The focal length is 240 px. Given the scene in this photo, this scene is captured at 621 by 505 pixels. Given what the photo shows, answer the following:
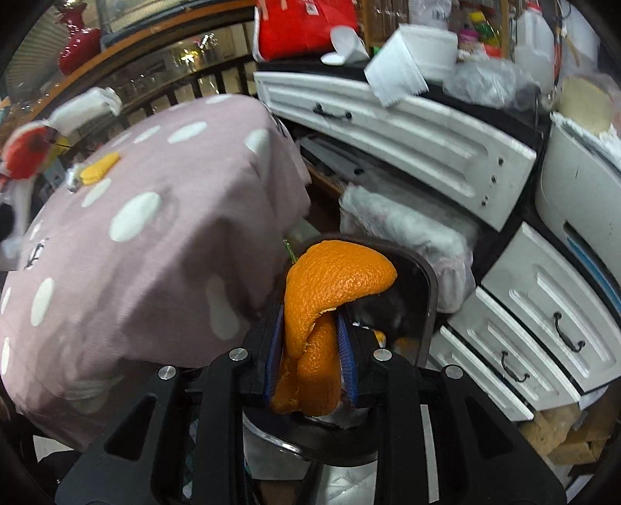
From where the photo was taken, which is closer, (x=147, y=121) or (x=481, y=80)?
(x=481, y=80)

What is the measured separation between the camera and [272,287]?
1.022ft

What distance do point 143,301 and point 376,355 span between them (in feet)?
0.483

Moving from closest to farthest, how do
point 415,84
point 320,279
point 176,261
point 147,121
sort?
point 320,279 < point 176,261 < point 415,84 < point 147,121

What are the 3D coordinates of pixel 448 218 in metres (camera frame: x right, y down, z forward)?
(0.276, -0.068, 0.423)

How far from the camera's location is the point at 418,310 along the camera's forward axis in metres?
0.313

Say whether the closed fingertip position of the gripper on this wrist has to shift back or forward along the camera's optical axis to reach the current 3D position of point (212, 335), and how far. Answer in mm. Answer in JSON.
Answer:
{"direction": "forward", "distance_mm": 68}

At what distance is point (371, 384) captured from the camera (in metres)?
0.066

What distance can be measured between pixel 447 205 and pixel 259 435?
0.525 metres

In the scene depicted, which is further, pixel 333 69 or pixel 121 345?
pixel 333 69

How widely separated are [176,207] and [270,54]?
63.3cm

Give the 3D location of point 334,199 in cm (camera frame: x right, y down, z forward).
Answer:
(6.9, -16.3, 73.0)

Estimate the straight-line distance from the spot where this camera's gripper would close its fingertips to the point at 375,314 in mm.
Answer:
397

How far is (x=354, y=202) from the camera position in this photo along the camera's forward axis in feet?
1.860

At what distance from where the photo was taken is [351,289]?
10.2 cm

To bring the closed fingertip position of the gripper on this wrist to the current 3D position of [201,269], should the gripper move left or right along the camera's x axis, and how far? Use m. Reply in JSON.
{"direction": "left", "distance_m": 0.087}

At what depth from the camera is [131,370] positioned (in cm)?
12.9

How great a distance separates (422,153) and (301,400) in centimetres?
39.5

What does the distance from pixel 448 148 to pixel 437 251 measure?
19.3cm

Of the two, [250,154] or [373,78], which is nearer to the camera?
[250,154]

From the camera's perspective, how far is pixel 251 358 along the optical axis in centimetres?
7.4

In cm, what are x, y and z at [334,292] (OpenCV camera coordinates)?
(1.0, 1.8, 10.2)

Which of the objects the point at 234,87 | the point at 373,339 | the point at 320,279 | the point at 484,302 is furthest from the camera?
the point at 234,87

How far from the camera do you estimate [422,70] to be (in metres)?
0.257

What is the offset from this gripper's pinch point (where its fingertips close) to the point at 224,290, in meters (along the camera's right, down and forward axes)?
(-0.082, -0.001, 0.080)

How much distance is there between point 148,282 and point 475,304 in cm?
53.2

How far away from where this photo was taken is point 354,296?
4.04 inches
